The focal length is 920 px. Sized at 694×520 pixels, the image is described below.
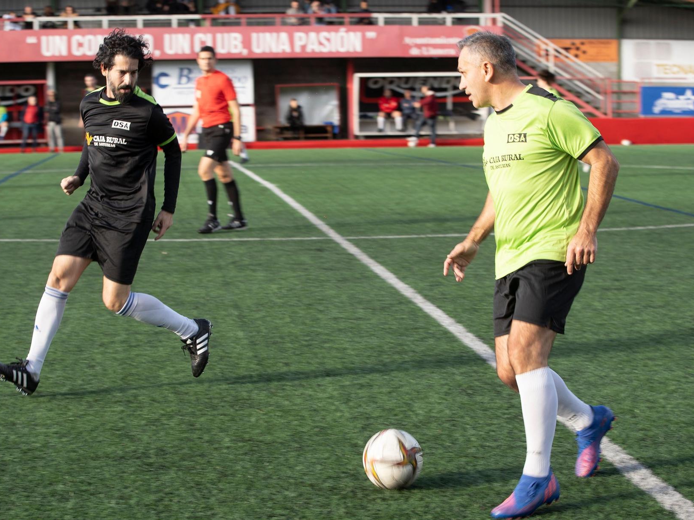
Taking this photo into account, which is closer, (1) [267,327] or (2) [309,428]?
(2) [309,428]

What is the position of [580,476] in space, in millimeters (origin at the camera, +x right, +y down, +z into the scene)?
(931, 864, 3678)

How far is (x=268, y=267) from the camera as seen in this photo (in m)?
8.45

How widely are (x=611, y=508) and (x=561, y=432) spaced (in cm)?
85

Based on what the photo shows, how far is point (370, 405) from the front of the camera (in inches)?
181

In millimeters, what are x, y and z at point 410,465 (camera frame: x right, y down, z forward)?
(245, 798, 3572)

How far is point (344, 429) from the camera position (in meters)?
4.27

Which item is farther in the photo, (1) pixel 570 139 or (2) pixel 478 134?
(2) pixel 478 134

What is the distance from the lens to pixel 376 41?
105ft

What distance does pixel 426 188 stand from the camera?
1539 centimetres

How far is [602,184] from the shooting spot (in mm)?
3306

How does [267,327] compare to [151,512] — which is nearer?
[151,512]

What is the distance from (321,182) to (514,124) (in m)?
13.1

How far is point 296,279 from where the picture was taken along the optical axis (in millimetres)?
7876

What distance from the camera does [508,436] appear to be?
13.6ft

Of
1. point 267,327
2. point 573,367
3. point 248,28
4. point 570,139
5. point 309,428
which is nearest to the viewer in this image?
point 570,139

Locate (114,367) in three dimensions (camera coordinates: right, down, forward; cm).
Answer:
(-134, 62, 529)

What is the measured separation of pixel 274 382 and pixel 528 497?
2.02 meters

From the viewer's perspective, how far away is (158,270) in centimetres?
841

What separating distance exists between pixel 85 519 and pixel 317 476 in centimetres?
92

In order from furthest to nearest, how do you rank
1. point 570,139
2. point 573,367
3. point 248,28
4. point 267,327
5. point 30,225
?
point 248,28, point 30,225, point 267,327, point 573,367, point 570,139

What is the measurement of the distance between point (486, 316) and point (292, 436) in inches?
109

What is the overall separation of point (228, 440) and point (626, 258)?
5841mm
